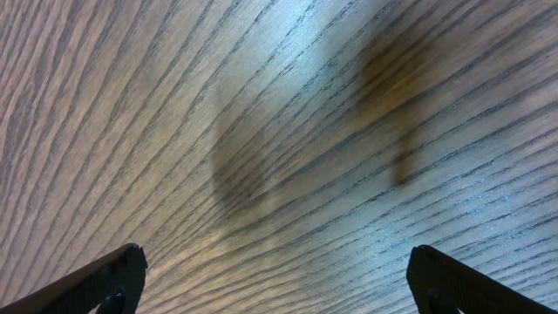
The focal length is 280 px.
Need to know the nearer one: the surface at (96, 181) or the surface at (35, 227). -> The surface at (96, 181).
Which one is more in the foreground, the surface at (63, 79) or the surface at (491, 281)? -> The surface at (491, 281).
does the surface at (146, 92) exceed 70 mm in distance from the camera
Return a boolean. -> True
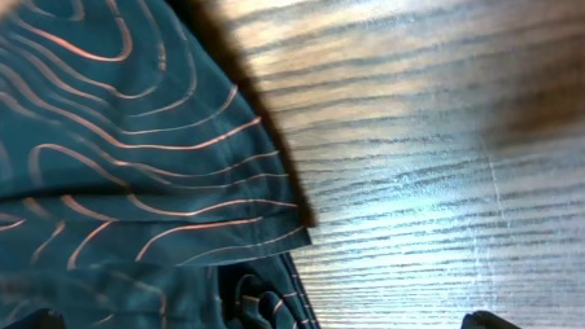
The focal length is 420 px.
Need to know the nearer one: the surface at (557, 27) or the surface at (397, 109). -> The surface at (557, 27).
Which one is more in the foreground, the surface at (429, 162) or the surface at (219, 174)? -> The surface at (429, 162).
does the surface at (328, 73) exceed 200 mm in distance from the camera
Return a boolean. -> False
